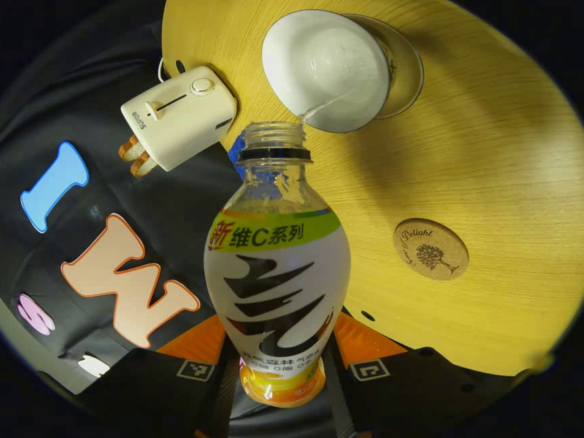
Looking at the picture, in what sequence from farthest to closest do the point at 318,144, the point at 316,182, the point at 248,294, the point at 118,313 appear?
the point at 118,313 > the point at 316,182 > the point at 318,144 > the point at 248,294

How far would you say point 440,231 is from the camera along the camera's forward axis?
182 millimetres

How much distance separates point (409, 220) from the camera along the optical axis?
21.5 centimetres

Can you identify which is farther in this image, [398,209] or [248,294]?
[398,209]

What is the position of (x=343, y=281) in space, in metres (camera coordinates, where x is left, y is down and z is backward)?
(-0.021, 0.029, -0.084)

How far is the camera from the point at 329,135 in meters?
0.229

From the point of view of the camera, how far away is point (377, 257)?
0.328 m

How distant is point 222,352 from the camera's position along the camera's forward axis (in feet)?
0.263

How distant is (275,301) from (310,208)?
0.042 meters

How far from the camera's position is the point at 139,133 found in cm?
23.8

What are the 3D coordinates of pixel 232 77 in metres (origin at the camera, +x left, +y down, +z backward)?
(0.094, -0.263, -0.273)

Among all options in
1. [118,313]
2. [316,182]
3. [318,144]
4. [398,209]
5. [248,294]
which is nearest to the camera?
[248,294]

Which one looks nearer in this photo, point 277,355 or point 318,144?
point 277,355

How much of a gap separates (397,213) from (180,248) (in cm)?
56.3

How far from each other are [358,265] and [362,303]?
22.9 cm

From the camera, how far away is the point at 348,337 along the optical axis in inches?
3.76

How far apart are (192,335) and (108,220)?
23.20 inches

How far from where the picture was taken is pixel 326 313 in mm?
79

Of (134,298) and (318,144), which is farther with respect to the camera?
(134,298)

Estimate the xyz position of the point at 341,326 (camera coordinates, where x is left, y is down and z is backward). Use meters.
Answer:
(-0.029, 0.070, -0.108)

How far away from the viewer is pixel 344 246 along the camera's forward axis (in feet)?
0.288

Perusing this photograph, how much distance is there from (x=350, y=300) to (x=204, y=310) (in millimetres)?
466
